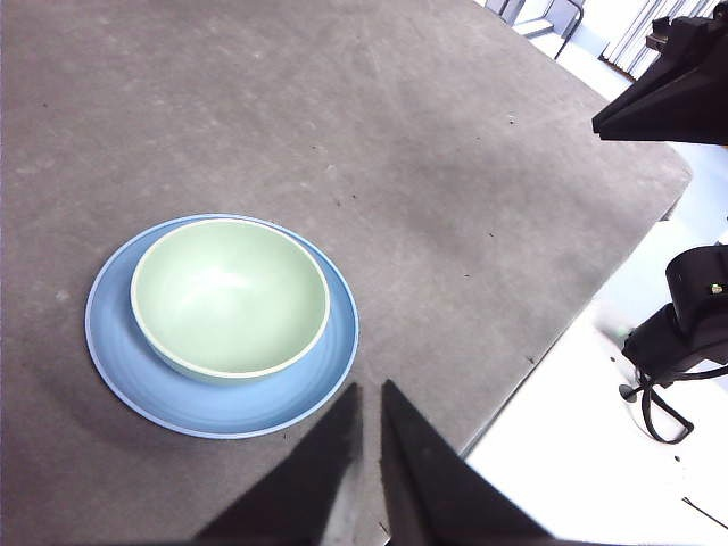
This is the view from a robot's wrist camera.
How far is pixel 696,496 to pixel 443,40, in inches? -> I get 29.1 inches.
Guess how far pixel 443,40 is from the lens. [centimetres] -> The camera is 87.1 centimetres from pixel 443,40.
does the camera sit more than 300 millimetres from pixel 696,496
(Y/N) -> Y
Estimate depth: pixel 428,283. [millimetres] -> 517 millimetres.
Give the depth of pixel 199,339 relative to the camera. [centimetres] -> Estimated at 39.7 centimetres.
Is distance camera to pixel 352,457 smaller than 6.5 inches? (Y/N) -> Y
